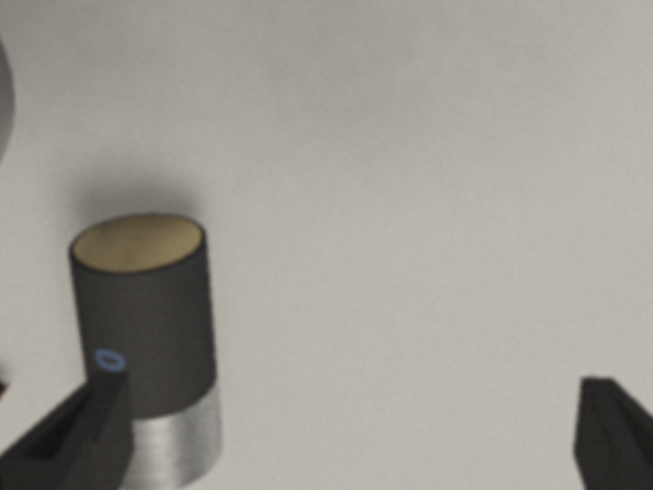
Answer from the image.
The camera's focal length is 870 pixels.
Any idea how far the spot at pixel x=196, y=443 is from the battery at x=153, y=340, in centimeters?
2.7 cm
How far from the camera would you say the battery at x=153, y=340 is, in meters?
0.165 m
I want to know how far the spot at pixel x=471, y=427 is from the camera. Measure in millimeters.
204 mm
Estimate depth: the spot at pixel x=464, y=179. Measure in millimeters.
176 mm
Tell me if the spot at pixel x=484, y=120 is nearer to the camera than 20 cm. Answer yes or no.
Yes
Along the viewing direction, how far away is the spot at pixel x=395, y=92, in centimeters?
16.8 cm
